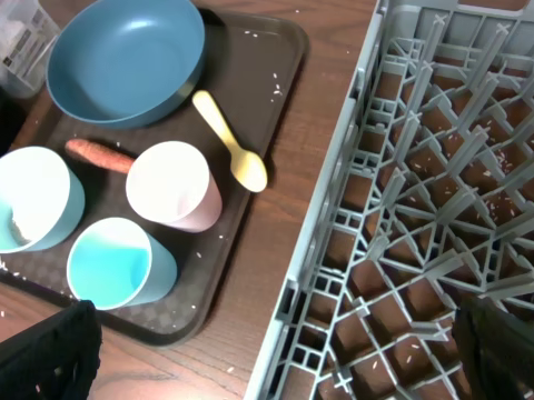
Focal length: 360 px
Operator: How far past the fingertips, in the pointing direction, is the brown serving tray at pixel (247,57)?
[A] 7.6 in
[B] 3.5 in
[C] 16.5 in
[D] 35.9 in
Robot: C
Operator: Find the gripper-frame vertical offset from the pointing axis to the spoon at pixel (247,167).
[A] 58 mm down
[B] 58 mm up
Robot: A
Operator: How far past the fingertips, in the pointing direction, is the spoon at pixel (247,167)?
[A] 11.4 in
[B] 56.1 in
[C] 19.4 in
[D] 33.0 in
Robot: A
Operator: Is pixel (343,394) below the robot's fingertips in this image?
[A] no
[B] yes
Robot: B
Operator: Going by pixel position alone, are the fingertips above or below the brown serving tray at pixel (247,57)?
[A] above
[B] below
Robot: B
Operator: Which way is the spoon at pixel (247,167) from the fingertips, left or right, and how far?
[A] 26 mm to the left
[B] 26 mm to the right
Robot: A
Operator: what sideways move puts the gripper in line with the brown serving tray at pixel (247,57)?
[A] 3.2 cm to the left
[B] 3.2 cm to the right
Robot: A
